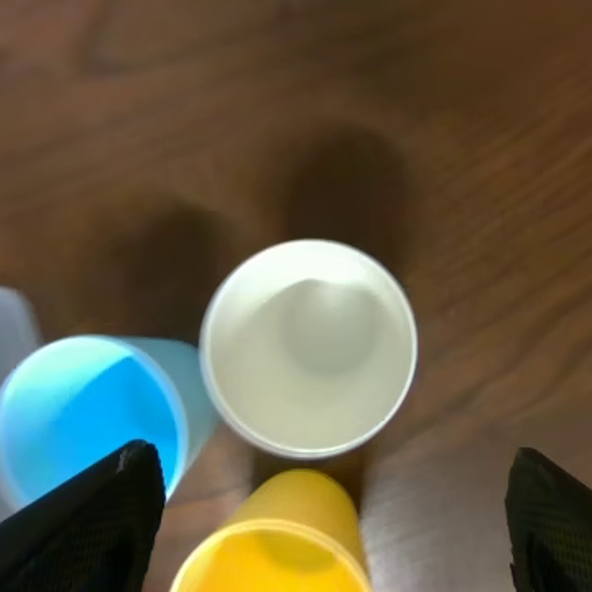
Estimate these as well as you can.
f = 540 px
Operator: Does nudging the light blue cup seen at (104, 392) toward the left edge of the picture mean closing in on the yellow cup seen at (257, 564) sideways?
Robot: no
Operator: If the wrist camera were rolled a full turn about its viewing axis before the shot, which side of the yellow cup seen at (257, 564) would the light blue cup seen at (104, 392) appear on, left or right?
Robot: left
